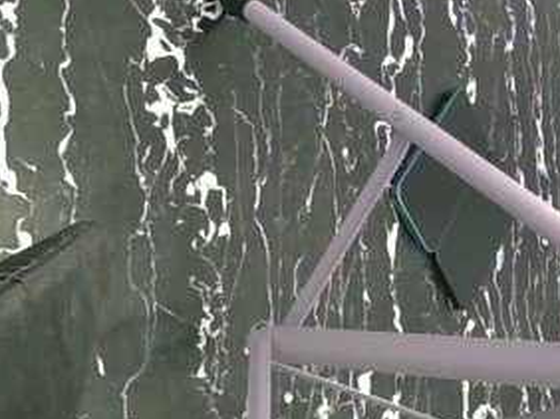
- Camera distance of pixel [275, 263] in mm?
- 495 millimeters.
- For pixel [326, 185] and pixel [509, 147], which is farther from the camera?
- Pixel [509, 147].
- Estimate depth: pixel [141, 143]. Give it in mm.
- 423 millimeters.
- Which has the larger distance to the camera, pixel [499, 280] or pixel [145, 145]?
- Pixel [499, 280].
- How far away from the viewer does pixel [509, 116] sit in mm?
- 760 millimeters.
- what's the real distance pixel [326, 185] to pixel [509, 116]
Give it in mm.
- 306 millimeters.
